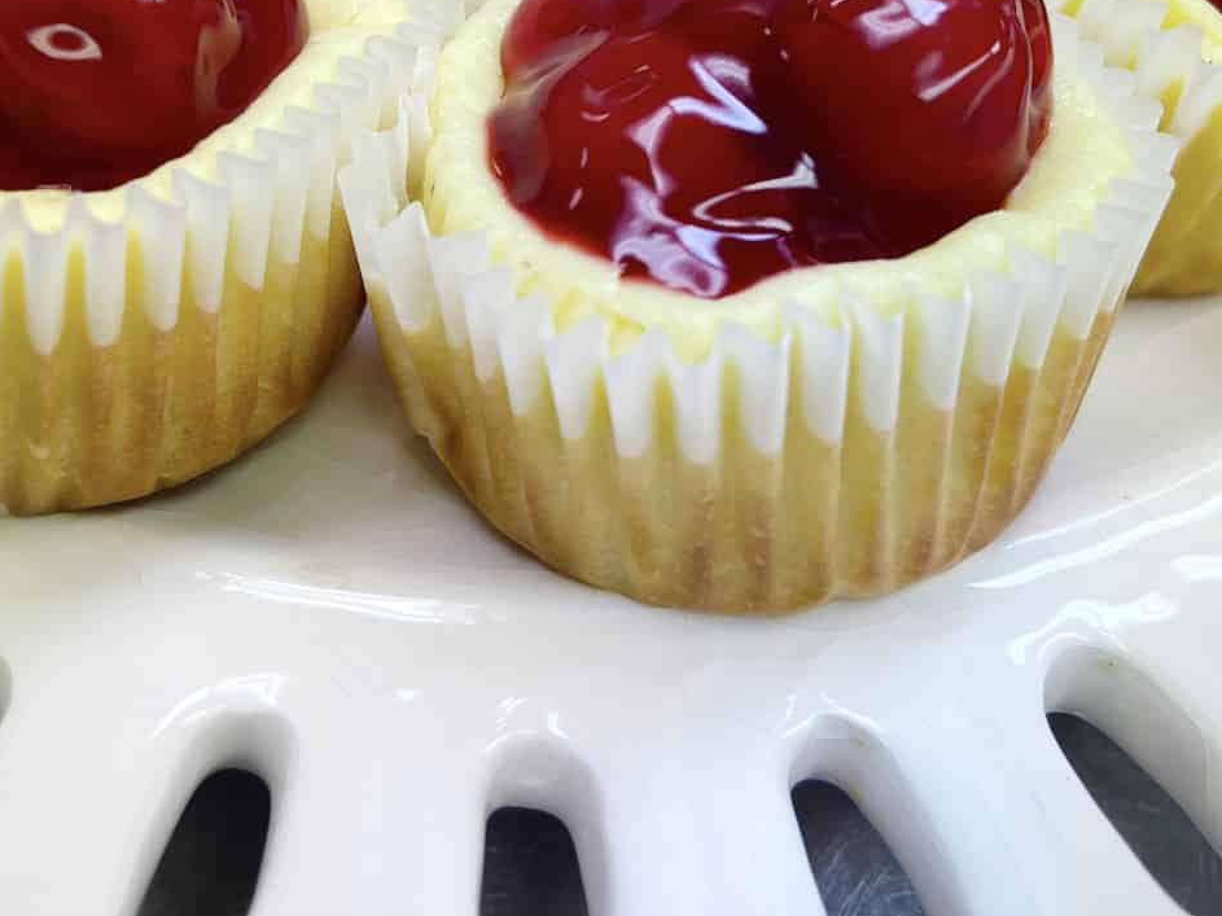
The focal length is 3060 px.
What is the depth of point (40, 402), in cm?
26.4
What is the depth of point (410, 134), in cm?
27.3
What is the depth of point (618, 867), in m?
0.243
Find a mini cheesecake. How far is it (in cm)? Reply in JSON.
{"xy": [756, 237], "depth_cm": 25.5}
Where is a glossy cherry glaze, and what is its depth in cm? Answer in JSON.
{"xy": [766, 106], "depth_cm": 25.9}
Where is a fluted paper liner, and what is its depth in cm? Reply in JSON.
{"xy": [772, 376], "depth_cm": 24.8}
